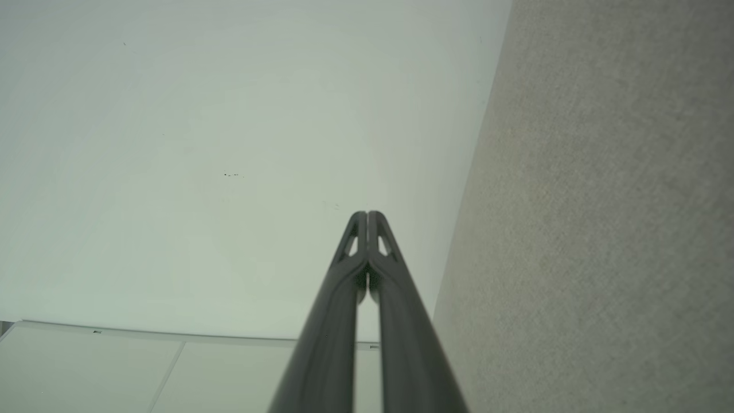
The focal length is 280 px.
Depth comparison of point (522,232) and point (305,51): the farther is point (305,51).
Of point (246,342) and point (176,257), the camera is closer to point (176,257).
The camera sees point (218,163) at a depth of 21.1 inches.
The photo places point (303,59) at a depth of 17.8 inches.
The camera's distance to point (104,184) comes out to 22.0 inches.
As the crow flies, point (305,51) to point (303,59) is 0.5 inches.
